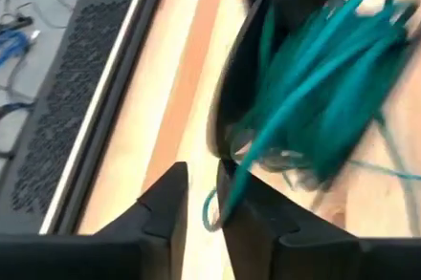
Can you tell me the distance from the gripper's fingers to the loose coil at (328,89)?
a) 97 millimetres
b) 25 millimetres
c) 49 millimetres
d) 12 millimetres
c
